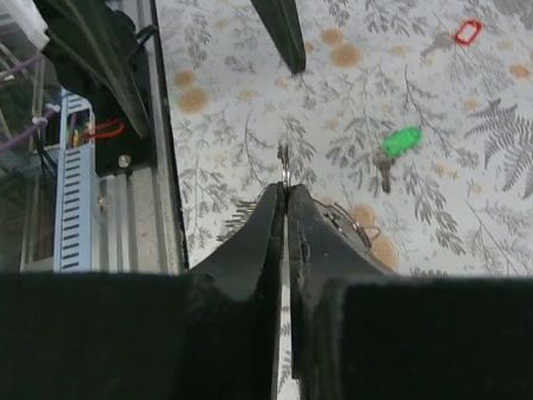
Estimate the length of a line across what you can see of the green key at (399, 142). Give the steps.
Real size ≈ 4.9 cm
Opposite edges: (384, 152), (420, 130)
Size in pixels = sqrt((420 - 384)^2 + (152 - 130)^2) = 42 px
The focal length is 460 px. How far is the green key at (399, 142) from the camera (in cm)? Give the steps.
Depth = focal length * real size / size in pixels = 460 * 4.9 / 42 = 53.7 cm
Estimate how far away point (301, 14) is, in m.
0.645
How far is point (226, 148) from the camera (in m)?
0.535
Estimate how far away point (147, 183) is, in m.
0.520
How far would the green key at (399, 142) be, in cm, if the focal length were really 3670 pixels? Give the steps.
Depth = focal length * real size / size in pixels = 3670 * 4.9 / 42 = 428.2 cm
